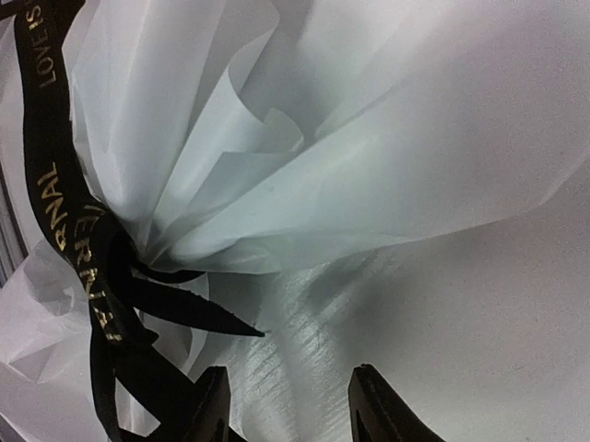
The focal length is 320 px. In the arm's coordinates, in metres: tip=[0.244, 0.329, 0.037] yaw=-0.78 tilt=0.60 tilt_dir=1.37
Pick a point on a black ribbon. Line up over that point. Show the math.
Black ribbon: at (80, 227)
Going straight down, the gripper lands at: (326, 339)
Gap right in the picture ≈ -0.060 m
Gap up in the picture ≈ 0.049 m
Picture right, in the arm's axes = (cos(yaw), sin(yaw)) = (cos(-0.78), sin(-0.78)) = (0.711, -0.703)
Picture up, in the arm's axes = (-sin(yaw), cos(yaw)) = (0.703, 0.711)
Move = gap right · picture right + gap up · picture up = -0.060 · (0.711, -0.703) + 0.049 · (0.703, 0.711) = (-0.008, 0.077) m
New position = tip + move = (0.244, 0.329) + (-0.008, 0.077) = (0.236, 0.406) m
Distance to move = √((-0.008)² + 0.077²) = 0.077 m
Already lined up (within 0.02 m)? 0.077 ≥ 0.02, so no
